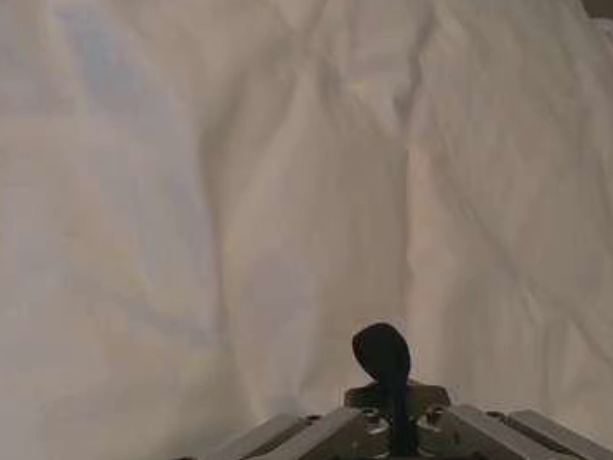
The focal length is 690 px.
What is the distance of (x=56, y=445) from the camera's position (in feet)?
0.606

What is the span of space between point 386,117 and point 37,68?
0.746 feet

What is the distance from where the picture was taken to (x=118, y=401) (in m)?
0.201

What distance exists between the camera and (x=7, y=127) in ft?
0.767

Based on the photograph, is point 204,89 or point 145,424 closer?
point 145,424

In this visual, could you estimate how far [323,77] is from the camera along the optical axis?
380 millimetres

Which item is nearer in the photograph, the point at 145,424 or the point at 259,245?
the point at 145,424

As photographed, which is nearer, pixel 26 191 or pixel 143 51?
pixel 26 191

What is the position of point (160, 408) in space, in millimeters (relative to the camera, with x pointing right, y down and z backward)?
(-44, 54, -208)

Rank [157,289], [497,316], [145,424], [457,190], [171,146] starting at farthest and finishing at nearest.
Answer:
[457,190], [497,316], [171,146], [157,289], [145,424]

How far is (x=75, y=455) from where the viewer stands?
0.186 m

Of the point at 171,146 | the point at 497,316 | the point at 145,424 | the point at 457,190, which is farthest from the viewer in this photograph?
the point at 457,190

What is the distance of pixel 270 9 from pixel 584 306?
337 millimetres

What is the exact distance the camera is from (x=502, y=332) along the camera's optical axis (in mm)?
389

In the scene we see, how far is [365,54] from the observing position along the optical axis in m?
0.446

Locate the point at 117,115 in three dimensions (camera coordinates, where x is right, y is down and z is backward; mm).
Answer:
(-70, -42, -259)

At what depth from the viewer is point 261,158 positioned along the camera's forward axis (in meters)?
0.294

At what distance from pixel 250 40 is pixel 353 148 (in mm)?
74

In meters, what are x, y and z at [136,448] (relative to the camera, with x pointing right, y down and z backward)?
(-0.048, 0.062, -0.197)

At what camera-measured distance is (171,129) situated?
0.866ft

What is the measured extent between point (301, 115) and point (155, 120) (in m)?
0.089

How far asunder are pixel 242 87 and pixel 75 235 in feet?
0.382
